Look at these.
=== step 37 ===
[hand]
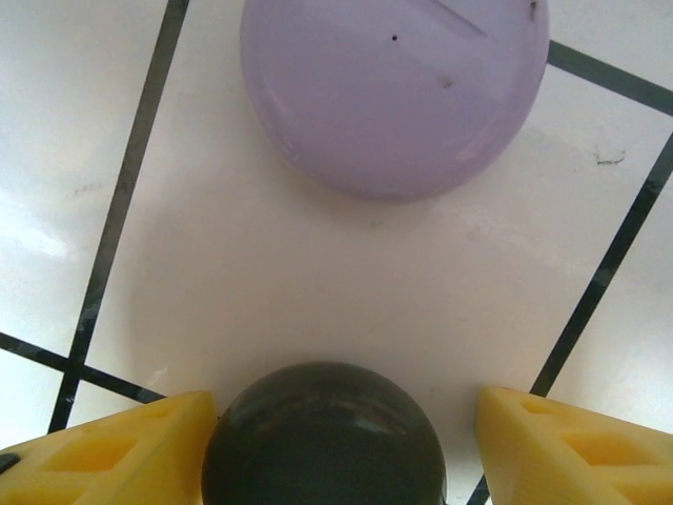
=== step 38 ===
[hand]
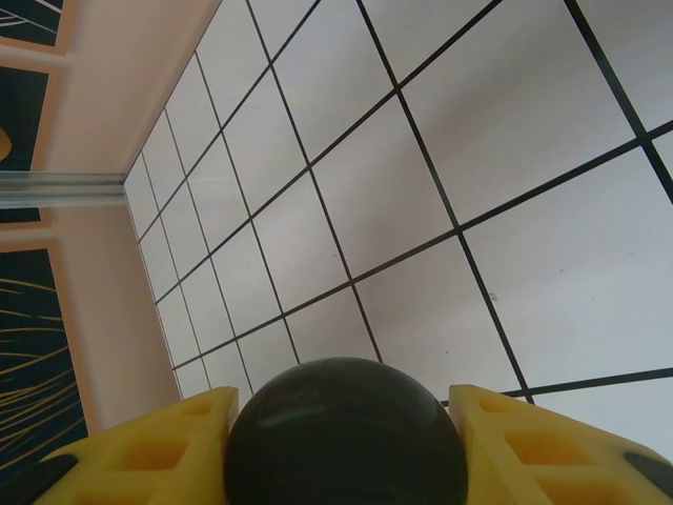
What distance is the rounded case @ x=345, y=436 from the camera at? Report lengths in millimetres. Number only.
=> 75
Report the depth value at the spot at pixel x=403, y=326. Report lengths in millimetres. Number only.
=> 290
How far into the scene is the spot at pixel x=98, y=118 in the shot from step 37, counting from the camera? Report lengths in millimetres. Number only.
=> 84
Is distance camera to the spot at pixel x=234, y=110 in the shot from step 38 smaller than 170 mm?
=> no
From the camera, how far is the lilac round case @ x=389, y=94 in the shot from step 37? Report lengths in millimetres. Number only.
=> 63
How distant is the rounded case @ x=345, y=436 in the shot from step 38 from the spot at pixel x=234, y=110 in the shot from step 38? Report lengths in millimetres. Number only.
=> 385
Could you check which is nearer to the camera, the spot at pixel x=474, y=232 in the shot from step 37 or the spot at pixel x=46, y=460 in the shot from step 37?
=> spot at pixel x=46, y=460 in the shot from step 37
